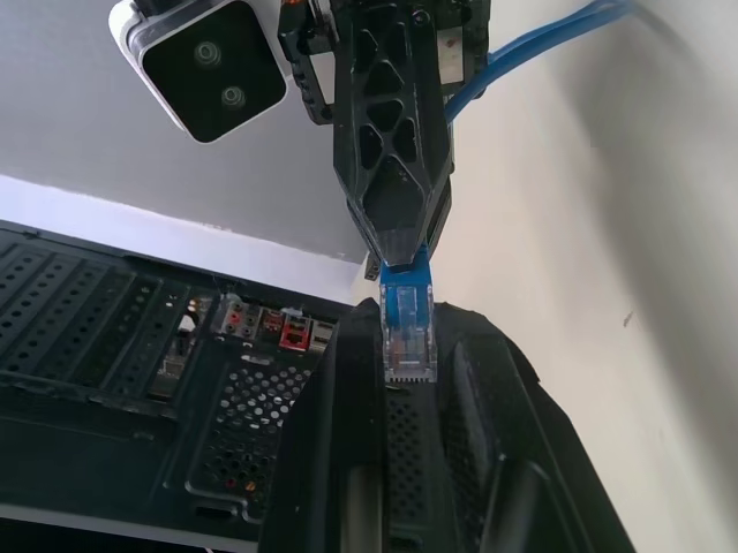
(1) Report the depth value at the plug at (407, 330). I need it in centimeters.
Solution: 8.9 cm
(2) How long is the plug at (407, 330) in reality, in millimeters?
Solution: 23 mm
